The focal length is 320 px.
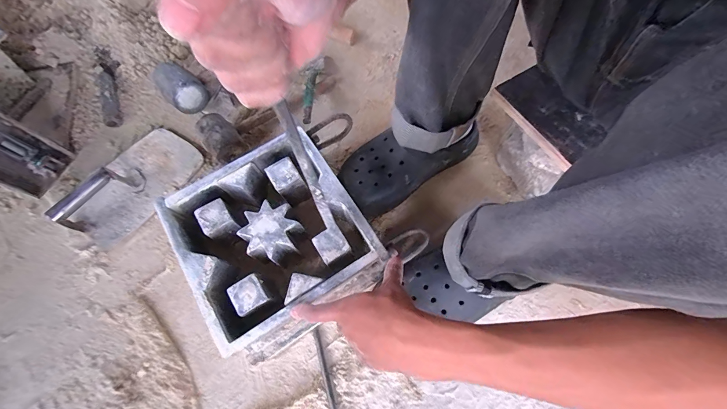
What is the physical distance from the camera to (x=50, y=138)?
58.6 cm

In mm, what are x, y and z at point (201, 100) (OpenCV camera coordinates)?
(-311, -200, 612)

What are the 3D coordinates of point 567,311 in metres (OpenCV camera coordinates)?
(0.308, 0.162, 0.482)

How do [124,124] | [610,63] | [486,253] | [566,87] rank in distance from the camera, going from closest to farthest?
1. [486,253]
2. [610,63]
3. [566,87]
4. [124,124]

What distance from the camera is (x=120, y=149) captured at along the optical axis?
60.9 cm

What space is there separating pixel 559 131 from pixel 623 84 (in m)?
0.120

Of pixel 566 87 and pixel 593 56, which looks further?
pixel 566 87

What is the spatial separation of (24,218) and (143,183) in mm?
203

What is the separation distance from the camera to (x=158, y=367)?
475mm

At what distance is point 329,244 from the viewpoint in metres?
0.407

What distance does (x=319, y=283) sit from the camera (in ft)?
1.285

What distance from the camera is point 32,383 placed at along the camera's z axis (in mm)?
467

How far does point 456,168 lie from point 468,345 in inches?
15.51

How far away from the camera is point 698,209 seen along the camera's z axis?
0.122 metres

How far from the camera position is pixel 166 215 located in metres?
0.425

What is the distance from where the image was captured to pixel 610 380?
199 millimetres

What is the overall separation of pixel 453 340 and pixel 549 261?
3.62 inches

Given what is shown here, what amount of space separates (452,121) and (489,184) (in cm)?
18.8

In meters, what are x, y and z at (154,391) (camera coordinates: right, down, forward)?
(-0.305, 0.272, 0.464)

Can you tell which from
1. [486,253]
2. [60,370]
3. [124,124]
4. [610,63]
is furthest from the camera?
[124,124]

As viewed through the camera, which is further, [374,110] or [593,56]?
[374,110]

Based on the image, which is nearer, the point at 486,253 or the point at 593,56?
the point at 486,253

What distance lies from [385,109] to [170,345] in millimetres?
553
